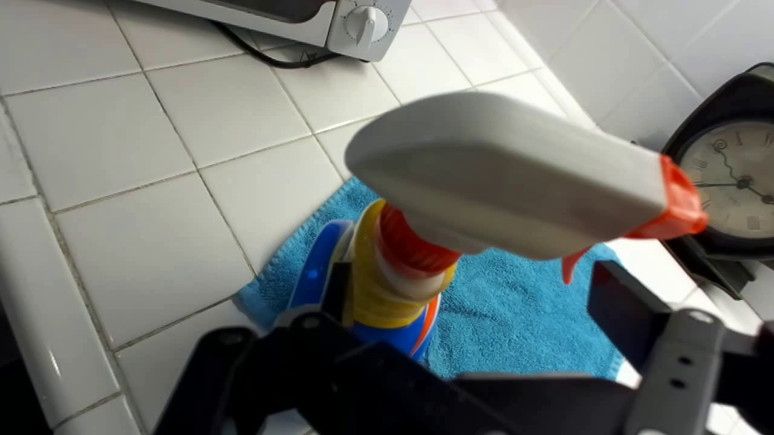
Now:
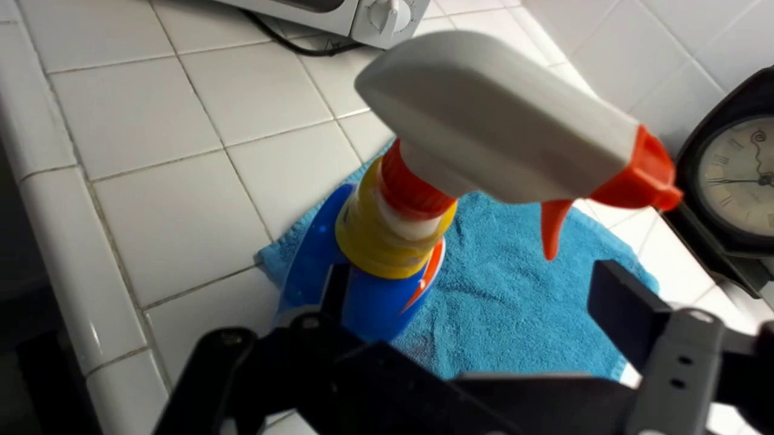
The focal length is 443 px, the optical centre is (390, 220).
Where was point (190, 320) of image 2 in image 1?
[167, 359]
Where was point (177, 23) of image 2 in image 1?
[142, 37]
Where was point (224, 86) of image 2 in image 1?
[195, 104]
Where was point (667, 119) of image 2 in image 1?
[645, 124]
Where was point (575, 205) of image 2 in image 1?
hidden
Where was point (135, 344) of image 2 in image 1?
[106, 391]
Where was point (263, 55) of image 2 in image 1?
[236, 69]
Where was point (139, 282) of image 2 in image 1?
[110, 321]
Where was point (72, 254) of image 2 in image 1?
[34, 295]
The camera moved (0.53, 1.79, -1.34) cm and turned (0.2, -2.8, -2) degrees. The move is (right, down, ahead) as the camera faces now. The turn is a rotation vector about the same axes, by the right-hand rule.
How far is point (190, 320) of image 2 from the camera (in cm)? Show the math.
In image 1: (167, 359)
Lens distortion: small
With the camera's turn undone = (167, 359) rotated by (-0.2, 2.8, 2) degrees = (189, 350)
Parallax in y = 350 - 320 = 30 px
Pixels from centre = 350 - 220 = 130 px
Depth = (focal length * move down - pixels from centre * move ahead) / parallax = (443 * 1.79 - 130 * (-1.34)) / 30 = (792.97 - (-174.2)) / 30 = 967.17 / 30 = 32.2 cm
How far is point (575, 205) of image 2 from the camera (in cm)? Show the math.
In image 1: hidden, so can't triangulate
Depth by eye ≈ 49.6 cm
